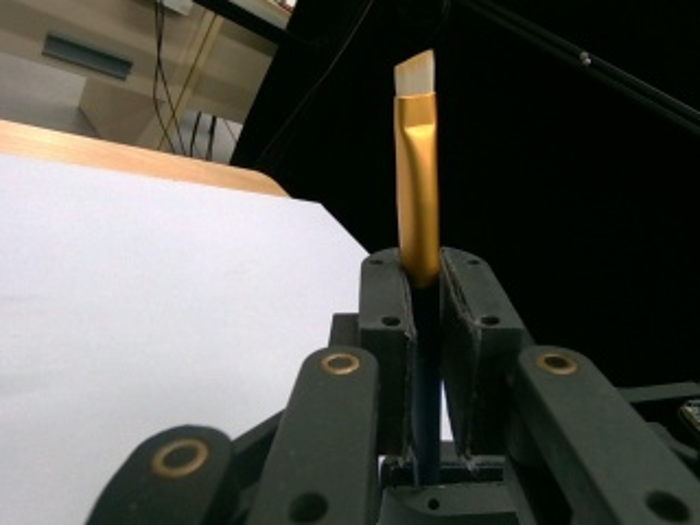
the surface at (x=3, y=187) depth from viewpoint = 315 millimeters
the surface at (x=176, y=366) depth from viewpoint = 267 millimeters
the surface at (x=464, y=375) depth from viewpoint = 82 millimeters
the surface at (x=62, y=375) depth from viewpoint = 227 millimeters
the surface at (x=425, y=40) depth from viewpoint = 1277 millimeters
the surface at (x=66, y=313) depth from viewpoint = 258 millimeters
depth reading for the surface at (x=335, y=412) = 61 millimeters
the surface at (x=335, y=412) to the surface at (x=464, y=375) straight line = 30 millimeters
